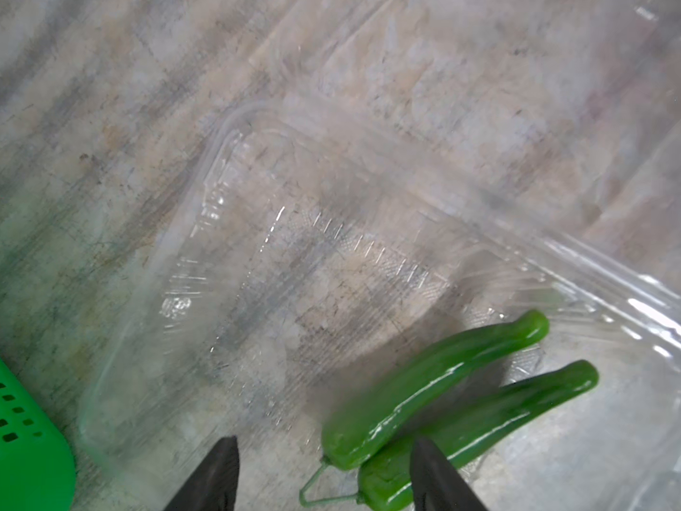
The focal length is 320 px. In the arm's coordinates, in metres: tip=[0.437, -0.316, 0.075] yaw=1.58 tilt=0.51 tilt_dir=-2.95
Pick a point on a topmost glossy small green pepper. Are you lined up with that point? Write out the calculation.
Topmost glossy small green pepper: at (360, 429)
Where the gripper would land: (339, 390)
Error right in the picture: about 0.010 m
Error up in the picture: about -0.008 m
Picture right, in the arm's axes = (cos(yaw), sin(yaw)) = (cos(1.58), sin(1.58)) = (-0.009, 1.000)
Picture up, in the arm's axes = (-sin(yaw), cos(yaw)) = (-1.000, -0.009)
Move = error right * picture right + error up * picture up = 0.010 * (-0.009, 1.000) + (-0.008) * (-1.000, -0.009) = (0.008, 0.010) m
New position = tip + move = (0.437, -0.316) + (0.008, 0.010) = (0.445, -0.306) m
Length of the move = sqrt(0.008^2 + 0.010^2) = 0.013 m
Lined up (within 0.02 m)? 0.013 < 0.02, so yes
